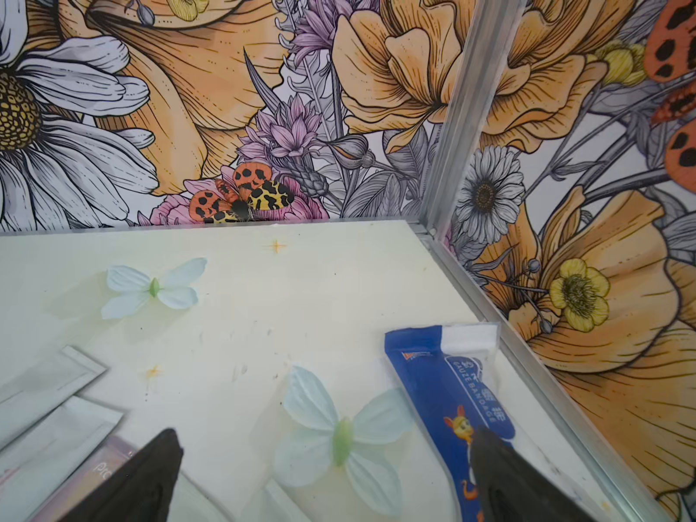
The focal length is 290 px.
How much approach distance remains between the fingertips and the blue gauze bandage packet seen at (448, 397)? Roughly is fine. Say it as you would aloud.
eleven centimetres
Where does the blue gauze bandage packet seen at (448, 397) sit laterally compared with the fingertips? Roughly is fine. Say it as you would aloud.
ten centimetres right
